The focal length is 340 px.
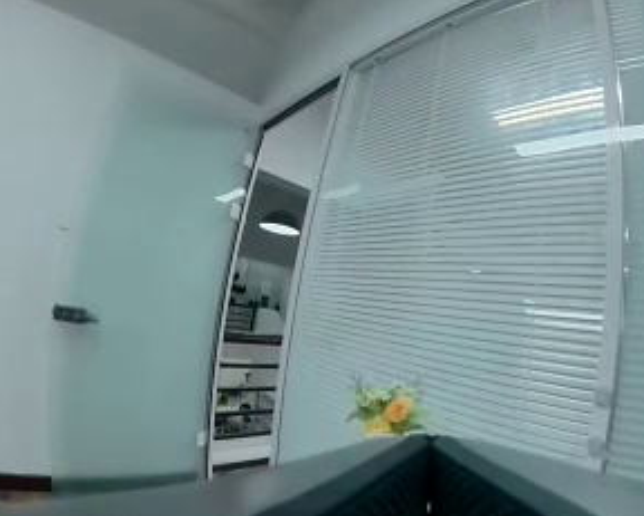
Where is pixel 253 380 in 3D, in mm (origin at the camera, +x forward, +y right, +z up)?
(2573, -548, -923)

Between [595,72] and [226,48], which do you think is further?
[226,48]

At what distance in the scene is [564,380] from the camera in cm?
50.7

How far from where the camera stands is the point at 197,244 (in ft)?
6.833

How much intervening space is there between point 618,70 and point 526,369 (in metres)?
0.726

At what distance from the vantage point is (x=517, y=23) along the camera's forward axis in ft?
2.637

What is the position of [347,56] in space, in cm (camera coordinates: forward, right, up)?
(155.7, 8.0, 98.7)

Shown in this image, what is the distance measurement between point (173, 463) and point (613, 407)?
228.4 cm

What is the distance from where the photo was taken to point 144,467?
1.810 m

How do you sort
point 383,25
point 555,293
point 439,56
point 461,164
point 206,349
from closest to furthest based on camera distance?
point 555,293
point 461,164
point 439,56
point 383,25
point 206,349

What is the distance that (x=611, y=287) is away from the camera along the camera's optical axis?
46.0 cm

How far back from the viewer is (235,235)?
86.73 inches

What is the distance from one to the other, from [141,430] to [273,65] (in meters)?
2.539

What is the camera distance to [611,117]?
520mm

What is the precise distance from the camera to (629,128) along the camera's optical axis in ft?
1.590

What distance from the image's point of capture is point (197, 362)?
6.679 feet

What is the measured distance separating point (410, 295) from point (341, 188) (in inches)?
22.71

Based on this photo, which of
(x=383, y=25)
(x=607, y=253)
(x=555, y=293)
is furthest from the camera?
(x=383, y=25)

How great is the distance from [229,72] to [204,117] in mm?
421

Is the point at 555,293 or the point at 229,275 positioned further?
the point at 229,275

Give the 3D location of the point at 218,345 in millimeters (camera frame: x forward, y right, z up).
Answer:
(2107, -652, -523)

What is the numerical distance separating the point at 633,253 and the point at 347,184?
991 mm

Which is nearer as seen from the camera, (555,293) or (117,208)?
(555,293)
